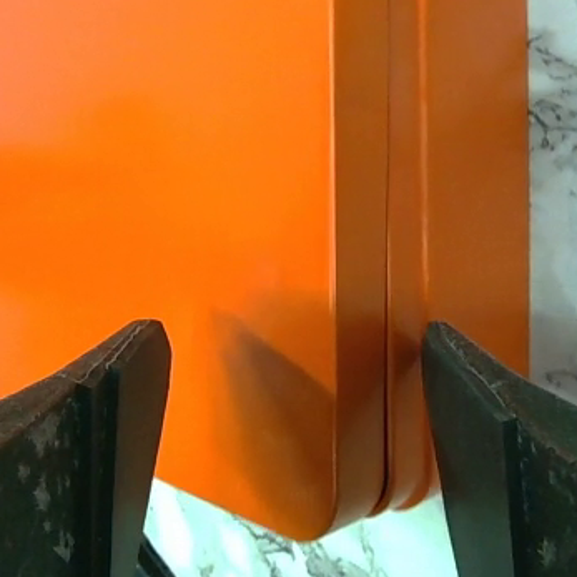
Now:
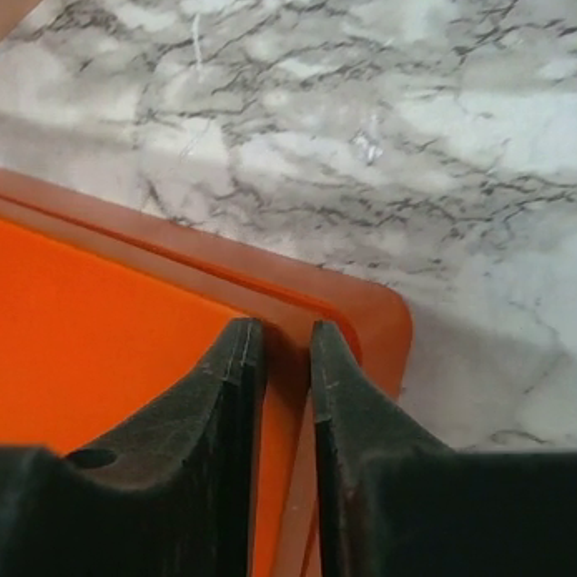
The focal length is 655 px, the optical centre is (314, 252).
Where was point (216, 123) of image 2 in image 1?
hidden
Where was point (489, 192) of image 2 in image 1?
out of view
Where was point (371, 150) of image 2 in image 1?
hidden
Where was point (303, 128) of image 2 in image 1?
hidden
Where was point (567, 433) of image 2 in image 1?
out of view
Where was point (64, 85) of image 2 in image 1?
out of view
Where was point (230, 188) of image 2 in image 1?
hidden
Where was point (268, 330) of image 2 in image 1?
moved
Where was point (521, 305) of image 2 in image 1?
out of view
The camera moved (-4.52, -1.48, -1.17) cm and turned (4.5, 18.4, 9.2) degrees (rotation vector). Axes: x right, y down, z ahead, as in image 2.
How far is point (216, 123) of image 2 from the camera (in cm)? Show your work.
Same point in image 1: hidden, so can't triangulate
Depth ≈ 24.3 cm
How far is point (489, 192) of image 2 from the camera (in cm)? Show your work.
Same point in image 1: out of view, so can't triangulate
Depth ≈ 20.1 cm
